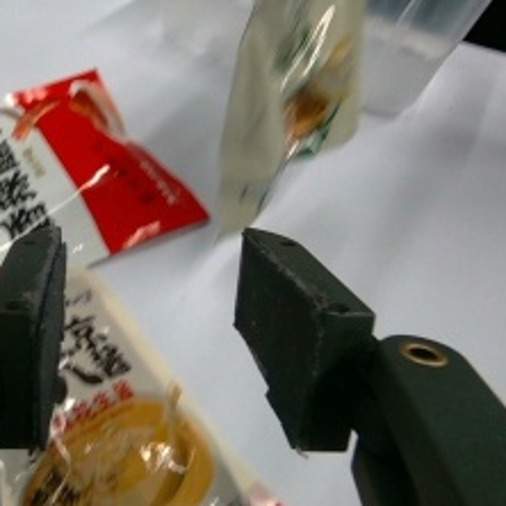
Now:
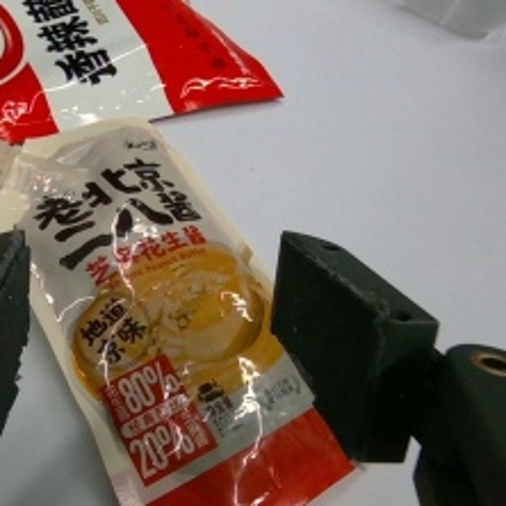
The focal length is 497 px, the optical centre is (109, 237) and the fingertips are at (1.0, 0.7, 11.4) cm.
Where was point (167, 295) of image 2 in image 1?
[99, 458]
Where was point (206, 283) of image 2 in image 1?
[133, 440]
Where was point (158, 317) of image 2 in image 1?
[91, 481]
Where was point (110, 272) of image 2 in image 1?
[50, 441]
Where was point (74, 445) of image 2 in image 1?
out of view
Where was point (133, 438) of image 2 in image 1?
out of view
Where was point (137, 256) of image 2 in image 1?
[72, 422]
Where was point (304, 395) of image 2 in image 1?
out of view
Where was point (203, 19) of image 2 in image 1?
[134, 149]
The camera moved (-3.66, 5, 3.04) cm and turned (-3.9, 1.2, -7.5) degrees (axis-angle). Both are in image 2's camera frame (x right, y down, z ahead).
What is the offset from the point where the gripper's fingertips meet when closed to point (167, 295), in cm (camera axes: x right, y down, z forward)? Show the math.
Match in image 1: (99, 458)
Lens distortion: small
Corrected for the turn = (99, 458) rotated by (3.9, -1.2, 7.5) degrees = (63, 415)
Disparity in y = 415 − 295 = 120 px
Pixels from centre = 415 − 237 = 178 px
Depth = (focal length × move down − pixels from centre × move ahead) / disparity = (497 × 5 − 178 × 3.04) / 120 = (2485 − 541.12) / 120 = 1943.88 / 120 = 16.2 cm
Right of the camera = (x − centre x) × depth / focal length = (167 − 109) × 16.2 / 497 = 1.9 cm
Down from the camera = (y − centre y) × depth / focal length = (295 − 237) × 16.2 / 497 = 1.9 cm
Offset = (right, down, depth) − fingertips = (1.9, 1.9, 16.2) − (1.0, 0.7, 11.4) = (0.9, 1.2, 4.8) cm
If I closed now, would that point be between the fingertips? no
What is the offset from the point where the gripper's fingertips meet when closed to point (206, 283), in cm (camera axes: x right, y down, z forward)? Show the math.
Match in image 1: (133, 440)
Lens distortion: small
Corrected for the turn = (133, 440) rotated by (3.9, -1.2, 7.5) degrees = (98, 402)
Disparity in y = 402 − 283 = 119 px
Pixels from centre = 402 − 237 = 165 px
Depth = (focal length × move down − pixels from centre × move ahead) / disparity = (497 × 5 − 165 × 3.04) / 119 = (2485 − 501.6) / 119 = 1983.4 / 119 = 16.7 cm
Right of the camera = (x − centre x) × depth / focal length = (206 − 109) × 16.7 / 497 = 3.3 cm
Down from the camera = (y − centre y) × depth / focal length = (283 − 237) × 16.7 / 497 = 1.5 cm
Offset = (right, down, depth) − fingertips = (3.3, 1.5, 16.7) − (1.0, 0.7, 11.4) = (2.3, 0.8, 5.3) cm
If I closed now, would that point be between the fingertips? no
